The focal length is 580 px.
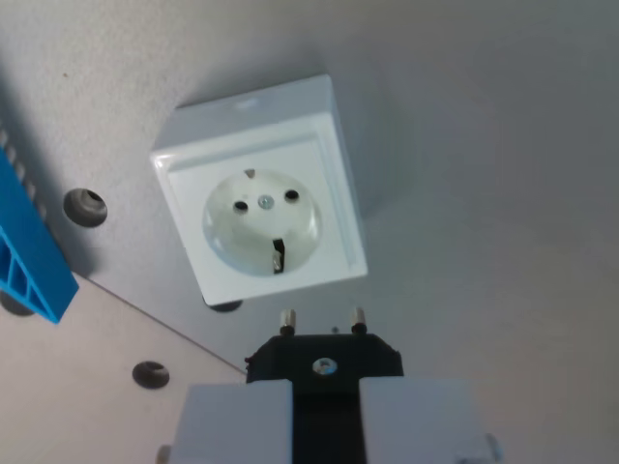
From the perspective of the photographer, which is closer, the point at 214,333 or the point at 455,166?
the point at 455,166

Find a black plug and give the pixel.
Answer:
(324, 360)

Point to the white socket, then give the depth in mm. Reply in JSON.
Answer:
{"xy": [259, 220], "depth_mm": 215}

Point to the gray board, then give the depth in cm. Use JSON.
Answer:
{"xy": [503, 174], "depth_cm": 24.2}

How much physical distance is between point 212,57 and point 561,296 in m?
0.185

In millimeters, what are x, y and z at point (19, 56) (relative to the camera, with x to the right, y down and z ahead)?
(-110, -69, 225)

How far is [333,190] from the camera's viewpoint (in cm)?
19.1

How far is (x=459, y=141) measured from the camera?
0.773ft

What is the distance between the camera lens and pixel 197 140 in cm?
19.0

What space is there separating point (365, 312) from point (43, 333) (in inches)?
6.08

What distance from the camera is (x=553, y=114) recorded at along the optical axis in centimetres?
23.0

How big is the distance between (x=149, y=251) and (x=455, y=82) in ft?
0.483

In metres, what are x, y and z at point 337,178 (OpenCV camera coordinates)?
(0.008, -0.019, 0.190)

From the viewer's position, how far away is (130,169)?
0.244m

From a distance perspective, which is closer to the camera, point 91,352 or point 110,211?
point 110,211

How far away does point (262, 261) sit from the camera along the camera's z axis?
211 mm

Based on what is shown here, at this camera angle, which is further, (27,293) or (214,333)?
(214,333)

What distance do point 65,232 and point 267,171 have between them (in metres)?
0.111

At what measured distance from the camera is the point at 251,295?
0.694 ft

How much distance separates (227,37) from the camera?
0.718 feet
